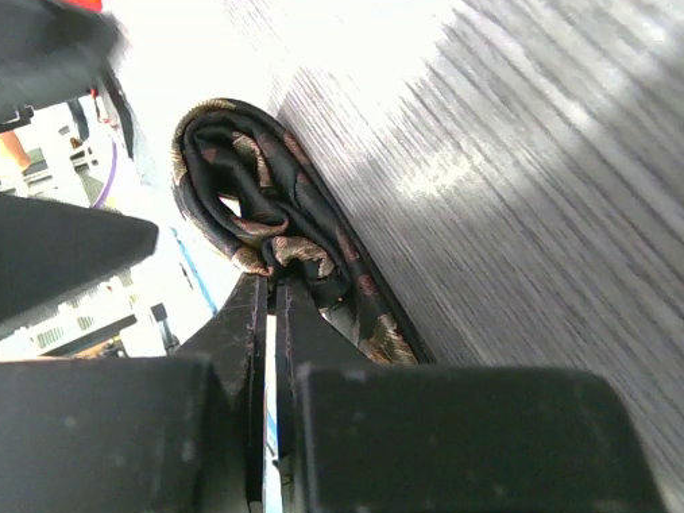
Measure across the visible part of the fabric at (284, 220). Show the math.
Physical span ≈ 8.5 cm
Edges: (182, 122), (415, 346)
Span in the image = √((415 − 182)² + (346 − 122)²) = 323 px
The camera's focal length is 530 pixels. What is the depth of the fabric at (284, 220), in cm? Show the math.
Depth = focal length × physical span ÷ span in the image = 530 × 8.5 ÷ 323 = 13.9 cm
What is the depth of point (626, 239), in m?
0.067
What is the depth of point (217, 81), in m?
0.191
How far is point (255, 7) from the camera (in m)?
0.139
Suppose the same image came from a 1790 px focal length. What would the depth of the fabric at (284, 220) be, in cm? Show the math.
Depth = focal length × physical span ÷ span in the image = 1790 × 8.5 ÷ 323 = 47.1 cm
